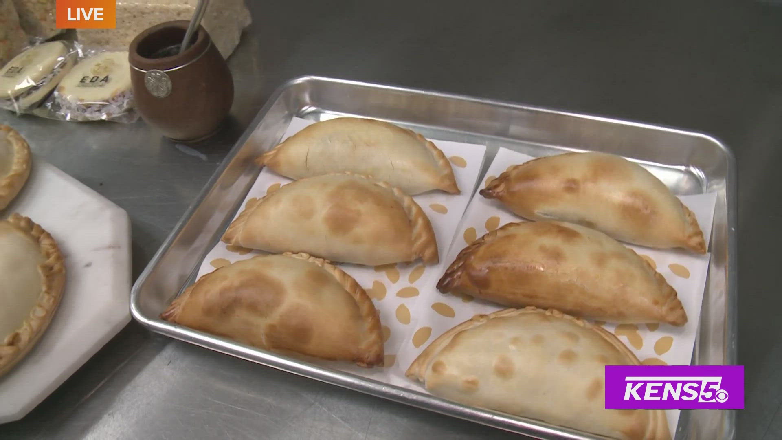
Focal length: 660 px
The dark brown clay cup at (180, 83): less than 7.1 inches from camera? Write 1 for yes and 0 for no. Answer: 0
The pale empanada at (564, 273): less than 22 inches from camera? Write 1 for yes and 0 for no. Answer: 1
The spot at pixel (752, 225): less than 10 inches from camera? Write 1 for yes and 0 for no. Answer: 0
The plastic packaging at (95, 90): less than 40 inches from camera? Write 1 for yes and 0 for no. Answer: 1
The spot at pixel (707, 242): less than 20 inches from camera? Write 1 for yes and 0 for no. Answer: 1
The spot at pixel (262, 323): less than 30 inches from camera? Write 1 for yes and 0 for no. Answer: 1
